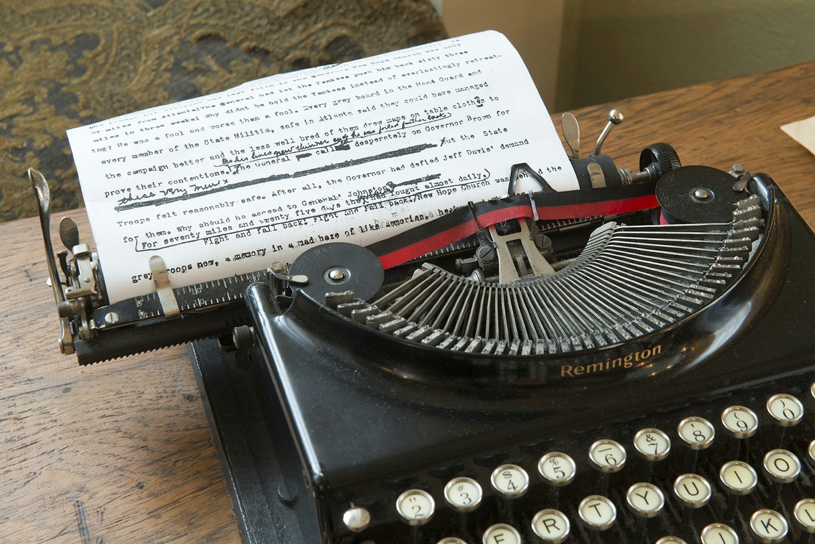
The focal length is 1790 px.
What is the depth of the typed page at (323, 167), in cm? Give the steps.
Endpoints: (86, 215), (542, 99)
Physical size ≈ 19.7 cm
Apparent size = sqrt((542 - 86)^2 + (215 - 99)^2) = 471 px
Depth = focal length * physical size / apparent size = 1790 * 19.7 / 471 = 74.9 cm
